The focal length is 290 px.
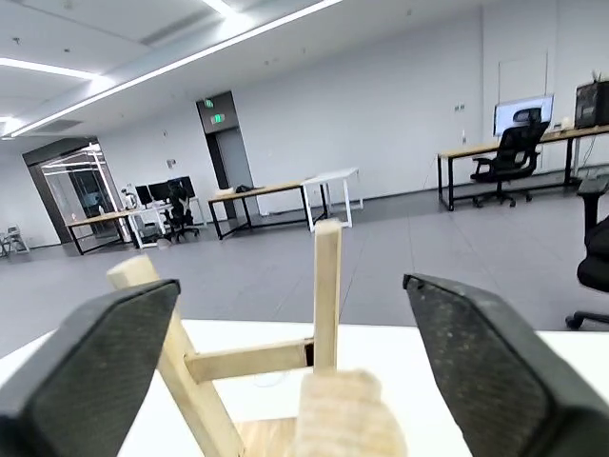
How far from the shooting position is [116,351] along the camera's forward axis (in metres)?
0.067

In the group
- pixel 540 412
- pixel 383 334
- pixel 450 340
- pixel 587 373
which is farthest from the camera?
pixel 383 334

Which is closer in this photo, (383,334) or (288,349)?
(288,349)

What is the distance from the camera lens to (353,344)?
44.4 centimetres

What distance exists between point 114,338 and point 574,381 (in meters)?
0.093

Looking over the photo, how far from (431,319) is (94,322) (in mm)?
86

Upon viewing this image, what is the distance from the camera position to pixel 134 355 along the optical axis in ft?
0.241

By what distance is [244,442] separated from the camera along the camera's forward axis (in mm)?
296

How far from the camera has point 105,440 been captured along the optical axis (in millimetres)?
61

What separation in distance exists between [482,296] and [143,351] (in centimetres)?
8.9

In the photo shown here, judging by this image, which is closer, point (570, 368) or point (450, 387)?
point (570, 368)

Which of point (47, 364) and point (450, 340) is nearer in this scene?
point (47, 364)

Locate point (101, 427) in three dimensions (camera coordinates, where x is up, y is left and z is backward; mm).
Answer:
(-37, 42, -61)

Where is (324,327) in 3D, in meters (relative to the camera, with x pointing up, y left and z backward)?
(-0.045, -0.015, -0.172)

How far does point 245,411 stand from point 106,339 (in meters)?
0.347

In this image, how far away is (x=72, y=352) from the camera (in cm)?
5.6

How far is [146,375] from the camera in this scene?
78 millimetres

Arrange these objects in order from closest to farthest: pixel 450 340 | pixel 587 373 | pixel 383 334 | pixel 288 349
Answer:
pixel 450 340
pixel 288 349
pixel 587 373
pixel 383 334

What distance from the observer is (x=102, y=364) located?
0.205 ft

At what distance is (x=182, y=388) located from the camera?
8.41 inches

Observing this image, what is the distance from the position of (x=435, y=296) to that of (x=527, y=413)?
0.035m

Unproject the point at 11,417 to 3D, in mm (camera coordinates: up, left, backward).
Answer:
(-26, 46, -44)
